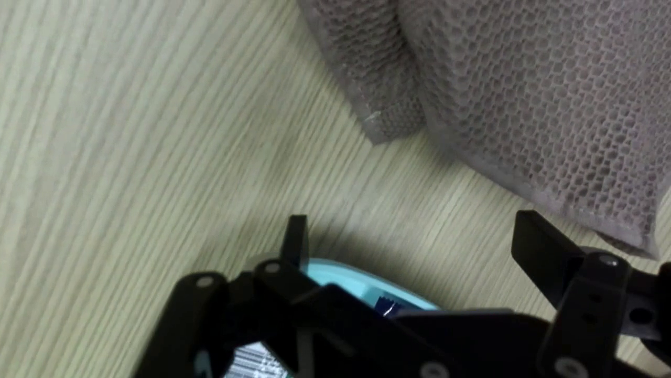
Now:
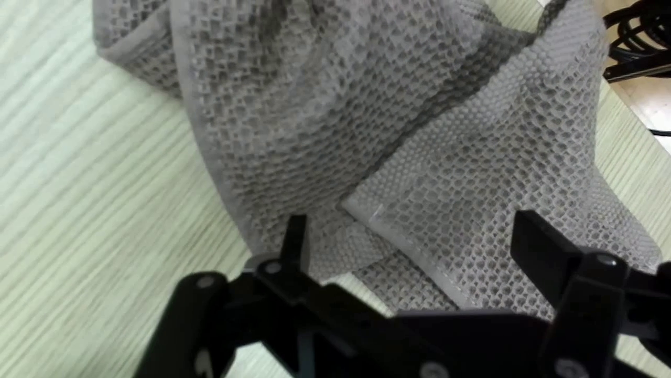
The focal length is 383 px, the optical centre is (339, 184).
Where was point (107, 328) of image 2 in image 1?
[255, 190]
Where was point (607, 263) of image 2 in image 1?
on the gripper
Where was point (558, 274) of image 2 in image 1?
on the gripper
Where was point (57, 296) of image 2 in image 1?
[212, 167]
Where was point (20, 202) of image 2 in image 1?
[168, 91]
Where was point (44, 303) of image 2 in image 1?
[204, 173]
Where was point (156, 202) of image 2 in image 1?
[272, 76]
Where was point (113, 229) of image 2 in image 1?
[242, 105]
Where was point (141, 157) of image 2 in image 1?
[252, 35]
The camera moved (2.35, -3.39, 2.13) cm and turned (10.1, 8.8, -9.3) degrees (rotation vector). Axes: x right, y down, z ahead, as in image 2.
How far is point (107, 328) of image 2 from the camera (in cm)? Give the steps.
Match in image 1: (255, 190)
Lens distortion: small
With the camera's turn undone = (255, 190) rotated by (-10.1, -8.8, 9.3) degrees = (183, 241)
Disparity in y = 241 − 328 = -87 px
Pixels from centre = 241 − 184 = 57 px
Depth = (focal length × move down − pixels from centre × move ahead) ÷ disparity = (383 × (-3.39) − 57 × 2.13) ÷ (-87) = (-1298.37 − 121.41) ÷ (-87) = -1419.78 ÷ (-87) = 16.3 cm
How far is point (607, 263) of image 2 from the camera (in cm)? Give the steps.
Match in image 1: it moves with the camera, so can't triangulate
Depth by eye ≈ 11.2 cm
